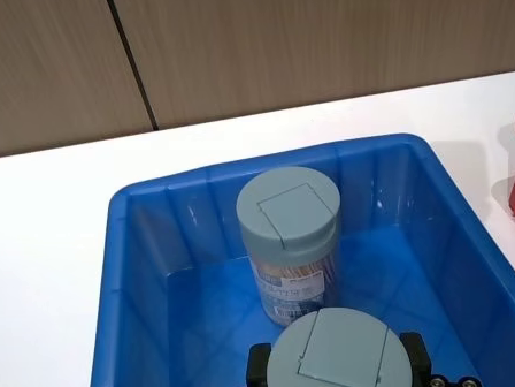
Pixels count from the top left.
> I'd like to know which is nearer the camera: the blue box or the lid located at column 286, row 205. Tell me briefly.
The lid, I think.
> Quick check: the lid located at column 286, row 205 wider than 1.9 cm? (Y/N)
Y
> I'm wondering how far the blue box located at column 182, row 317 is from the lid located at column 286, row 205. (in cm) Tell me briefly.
Roughly 10.5 cm.
